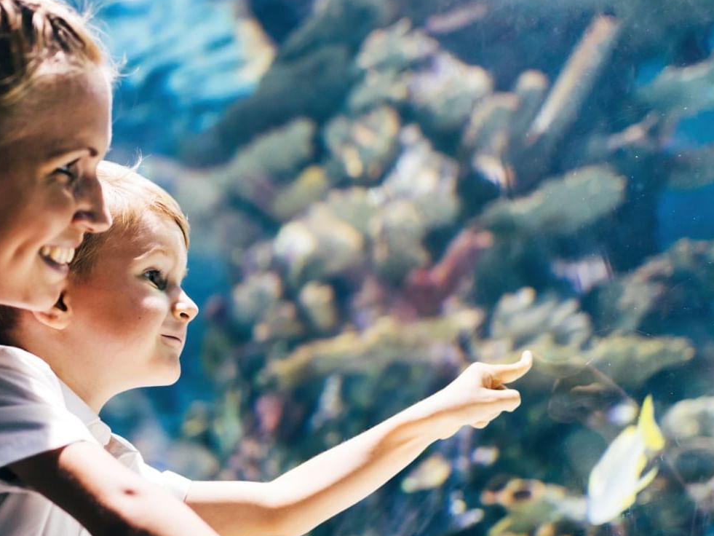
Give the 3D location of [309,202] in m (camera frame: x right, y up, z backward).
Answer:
(-0.16, 0.22, -2.81)

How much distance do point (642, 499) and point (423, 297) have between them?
829 mm

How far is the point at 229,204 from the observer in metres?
2.88

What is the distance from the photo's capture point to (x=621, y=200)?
223 cm

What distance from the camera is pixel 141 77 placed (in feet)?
10.6

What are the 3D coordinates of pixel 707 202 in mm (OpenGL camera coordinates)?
(869, 161, -2147)

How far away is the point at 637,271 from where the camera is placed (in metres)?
2.20

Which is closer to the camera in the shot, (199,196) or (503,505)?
(503,505)

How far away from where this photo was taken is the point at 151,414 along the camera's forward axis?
2.85 metres

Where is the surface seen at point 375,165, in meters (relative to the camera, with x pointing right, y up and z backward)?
(0.06, 0.33, -2.76)

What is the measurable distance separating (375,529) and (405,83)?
4.55ft

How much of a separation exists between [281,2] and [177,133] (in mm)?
590

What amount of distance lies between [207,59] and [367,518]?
68.5 inches

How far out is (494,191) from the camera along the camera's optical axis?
2.49 m

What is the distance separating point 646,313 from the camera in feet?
7.19

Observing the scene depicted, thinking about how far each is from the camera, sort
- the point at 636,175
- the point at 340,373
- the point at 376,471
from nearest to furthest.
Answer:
the point at 376,471 → the point at 636,175 → the point at 340,373

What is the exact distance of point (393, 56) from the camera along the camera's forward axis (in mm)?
2764

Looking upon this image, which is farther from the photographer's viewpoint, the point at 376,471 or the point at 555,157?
the point at 555,157

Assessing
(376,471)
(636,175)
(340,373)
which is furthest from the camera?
(340,373)

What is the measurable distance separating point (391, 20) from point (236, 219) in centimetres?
82

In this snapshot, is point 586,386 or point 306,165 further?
point 306,165

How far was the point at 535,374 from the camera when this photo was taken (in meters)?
2.32

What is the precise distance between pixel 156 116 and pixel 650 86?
1745 millimetres
